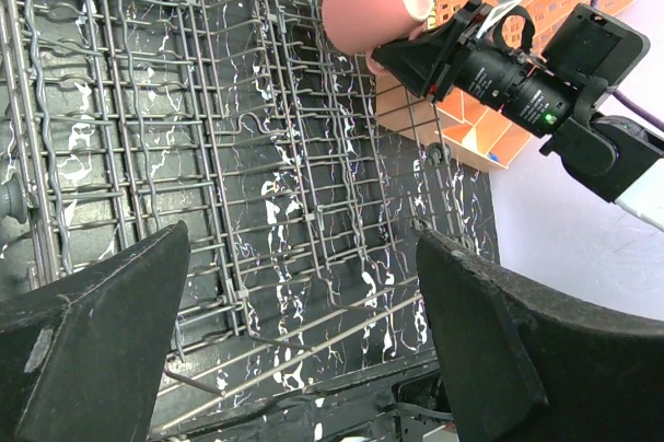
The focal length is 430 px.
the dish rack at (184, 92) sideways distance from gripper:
left: 11.6 centimeters
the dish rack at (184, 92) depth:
40.8 centimeters
